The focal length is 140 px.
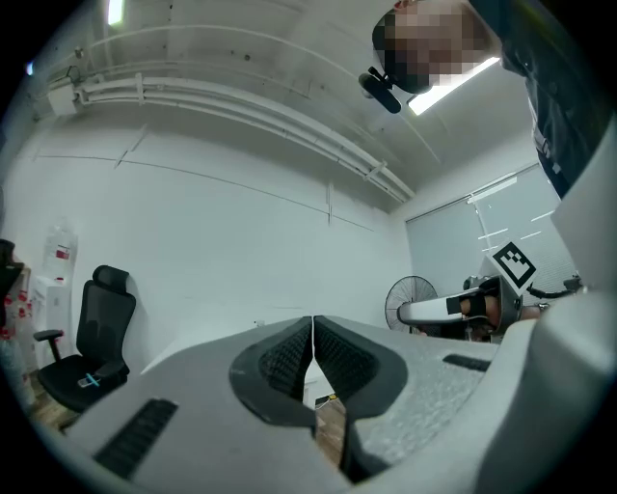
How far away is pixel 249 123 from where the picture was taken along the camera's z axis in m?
1.181

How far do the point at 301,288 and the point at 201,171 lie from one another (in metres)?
1.555

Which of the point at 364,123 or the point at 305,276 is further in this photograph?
the point at 364,123

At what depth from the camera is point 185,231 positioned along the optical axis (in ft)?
3.326

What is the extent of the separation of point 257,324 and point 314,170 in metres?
1.963

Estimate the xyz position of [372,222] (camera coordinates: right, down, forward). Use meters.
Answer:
(1.032, -0.365, 2.212)

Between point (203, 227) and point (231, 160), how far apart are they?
0.826 m

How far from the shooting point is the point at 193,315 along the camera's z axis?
2.913 feet

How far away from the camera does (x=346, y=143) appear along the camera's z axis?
4.656 feet

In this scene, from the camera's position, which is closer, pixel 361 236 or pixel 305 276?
pixel 305 276

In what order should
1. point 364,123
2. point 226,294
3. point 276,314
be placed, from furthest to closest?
point 364,123 > point 276,314 > point 226,294

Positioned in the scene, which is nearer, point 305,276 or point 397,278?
point 305,276

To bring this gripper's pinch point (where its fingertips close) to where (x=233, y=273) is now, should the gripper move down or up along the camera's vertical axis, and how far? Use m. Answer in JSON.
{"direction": "down", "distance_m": 0.186}

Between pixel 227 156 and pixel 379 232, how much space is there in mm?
2370

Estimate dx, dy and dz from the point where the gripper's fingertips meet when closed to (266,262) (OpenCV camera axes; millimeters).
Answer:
(-387, 109, 1175)

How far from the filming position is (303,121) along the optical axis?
1.212 m

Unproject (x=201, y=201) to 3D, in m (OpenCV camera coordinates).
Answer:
(-0.982, -0.403, 1.127)

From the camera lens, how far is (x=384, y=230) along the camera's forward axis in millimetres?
2323

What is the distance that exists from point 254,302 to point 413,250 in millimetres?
2330

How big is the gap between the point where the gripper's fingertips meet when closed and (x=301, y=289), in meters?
1.320

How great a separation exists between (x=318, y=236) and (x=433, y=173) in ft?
7.451

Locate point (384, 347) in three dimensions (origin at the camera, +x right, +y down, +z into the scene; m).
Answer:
(0.039, 0.053, 0.060)

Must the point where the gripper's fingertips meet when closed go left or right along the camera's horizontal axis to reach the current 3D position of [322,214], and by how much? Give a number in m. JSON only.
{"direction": "right", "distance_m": 0.164}

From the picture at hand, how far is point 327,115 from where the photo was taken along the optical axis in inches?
65.40

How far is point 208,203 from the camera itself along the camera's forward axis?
1.159 metres

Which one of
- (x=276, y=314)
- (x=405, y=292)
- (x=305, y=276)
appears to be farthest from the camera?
(x=405, y=292)

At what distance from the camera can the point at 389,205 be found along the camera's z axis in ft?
8.376
